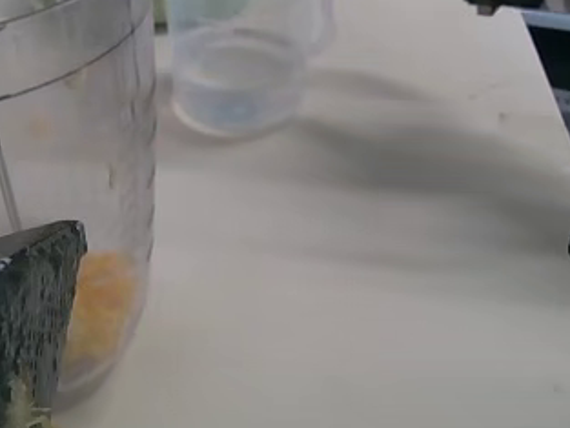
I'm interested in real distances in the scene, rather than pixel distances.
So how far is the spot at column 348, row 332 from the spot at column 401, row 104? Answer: 0.195 m.
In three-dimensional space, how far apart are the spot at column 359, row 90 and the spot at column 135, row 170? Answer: 0.264 m.
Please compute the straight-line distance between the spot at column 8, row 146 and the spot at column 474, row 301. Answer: 0.227 m.
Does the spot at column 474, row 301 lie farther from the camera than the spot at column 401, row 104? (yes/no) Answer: No.
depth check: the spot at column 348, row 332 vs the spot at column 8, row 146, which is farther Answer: The spot at column 348, row 332.
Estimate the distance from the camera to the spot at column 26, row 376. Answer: 0.076 m.
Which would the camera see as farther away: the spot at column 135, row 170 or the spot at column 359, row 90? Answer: The spot at column 359, row 90.
